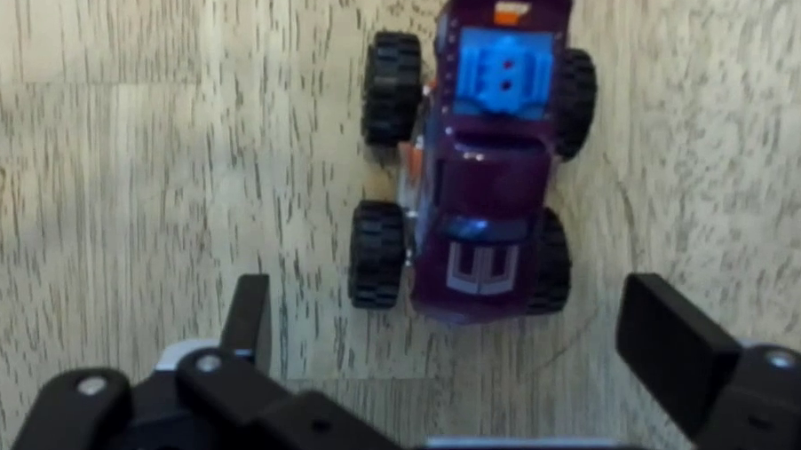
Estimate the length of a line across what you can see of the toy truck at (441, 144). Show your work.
Actual size ≈ 4.9 cm
Edge pixels: (363, 138), (574, 155)
Size in the image = sqrt((574 - 363)^2 + (155 - 138)^2) = 212 px
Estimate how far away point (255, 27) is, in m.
0.17
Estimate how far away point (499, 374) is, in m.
0.18
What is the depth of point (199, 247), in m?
0.17
